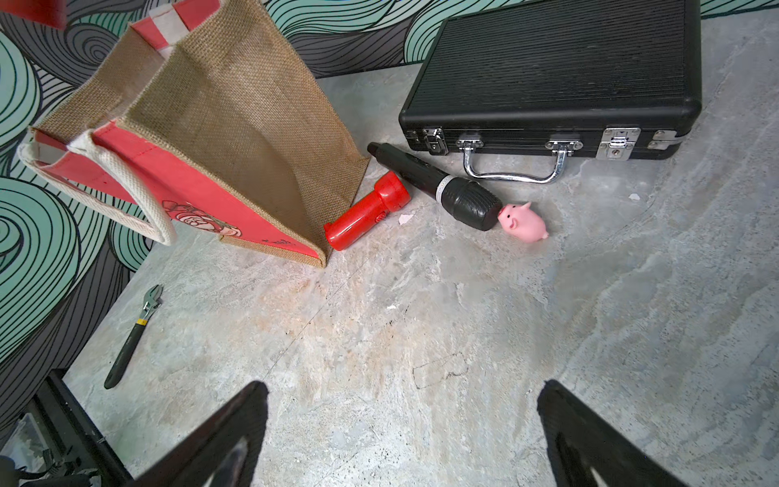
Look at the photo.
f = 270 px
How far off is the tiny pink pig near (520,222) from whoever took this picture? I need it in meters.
0.274 meters
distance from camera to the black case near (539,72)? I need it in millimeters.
312 millimeters
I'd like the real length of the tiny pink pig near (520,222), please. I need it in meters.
0.043 meters
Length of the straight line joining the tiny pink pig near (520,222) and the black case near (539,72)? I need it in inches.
6.7 inches
